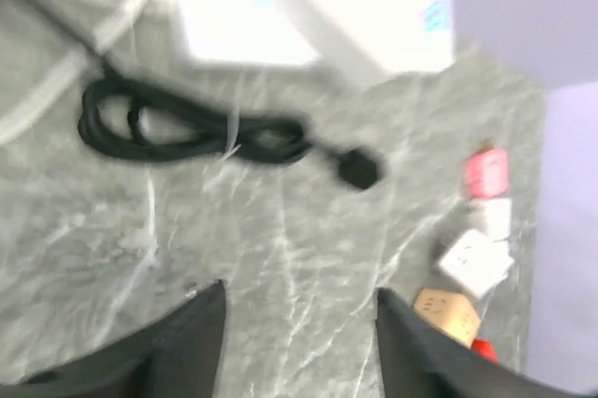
Question: Suppose someone mistakenly exchanged the positions of the cream power strip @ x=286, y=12 and the small white socket block @ x=474, y=262. Would the cream power strip end up on the right or left of the small white socket block @ x=474, y=262 from this camera's view?
Answer: Right

Question: Would the cream power strip need a longer hook than the small white socket block @ x=474, y=262 to pull it in to the camera?
Answer: No

Question: Assuming grippers parked at each side edge of the image and the closer one picks things up, will the right gripper pick up the small white socket block @ x=474, y=262?
Answer: Yes

Question: Does the small white socket block @ x=474, y=262 fall short of being as far from the camera as the cream power strip?
Answer: No

Question: When a scanner sweeps this picture from top to bottom, does it reach the cream power strip later than the small white socket block @ x=474, y=262?
Answer: No

